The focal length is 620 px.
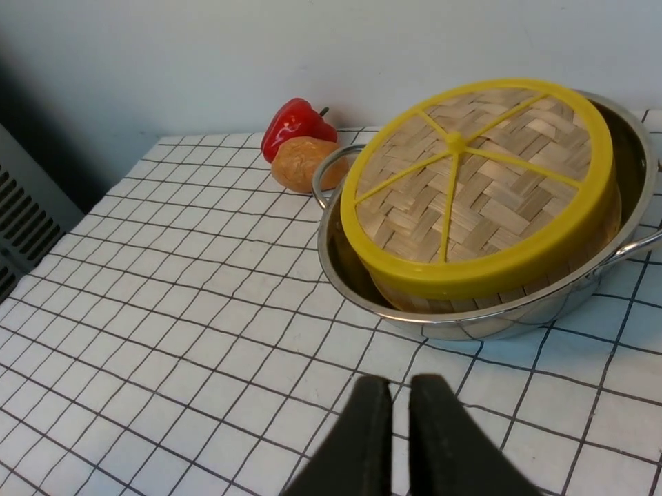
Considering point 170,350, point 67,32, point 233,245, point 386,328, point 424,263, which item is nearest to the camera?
point 424,263

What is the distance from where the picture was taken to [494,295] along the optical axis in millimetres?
446

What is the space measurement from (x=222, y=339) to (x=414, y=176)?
0.275 meters

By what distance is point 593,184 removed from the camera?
439mm

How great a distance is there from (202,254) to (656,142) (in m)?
0.520

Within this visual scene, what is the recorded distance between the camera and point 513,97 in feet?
1.732

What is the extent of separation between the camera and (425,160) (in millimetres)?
511

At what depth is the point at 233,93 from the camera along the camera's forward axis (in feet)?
2.934

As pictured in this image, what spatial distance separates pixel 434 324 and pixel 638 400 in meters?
0.145

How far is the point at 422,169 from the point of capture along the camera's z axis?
1.672 ft

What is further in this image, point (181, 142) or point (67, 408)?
point (181, 142)

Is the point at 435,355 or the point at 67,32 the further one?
the point at 67,32

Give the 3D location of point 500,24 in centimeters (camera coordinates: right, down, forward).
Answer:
(16.9, -22.3, 61.9)

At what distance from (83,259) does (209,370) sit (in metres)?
0.383

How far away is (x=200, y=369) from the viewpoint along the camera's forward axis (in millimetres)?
632

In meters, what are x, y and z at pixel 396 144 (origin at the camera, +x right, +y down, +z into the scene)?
(0.059, -0.093, 0.560)

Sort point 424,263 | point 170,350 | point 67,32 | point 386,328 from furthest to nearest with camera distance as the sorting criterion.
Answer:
point 67,32 > point 170,350 > point 386,328 > point 424,263

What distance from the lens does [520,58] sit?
634 mm

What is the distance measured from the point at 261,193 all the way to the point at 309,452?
40.6 centimetres

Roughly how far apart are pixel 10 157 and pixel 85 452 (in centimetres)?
63.0

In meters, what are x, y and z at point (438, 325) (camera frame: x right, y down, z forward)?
(0.078, 0.057, 0.452)

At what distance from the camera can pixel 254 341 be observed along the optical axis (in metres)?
0.627

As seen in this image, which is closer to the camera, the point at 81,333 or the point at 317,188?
the point at 317,188
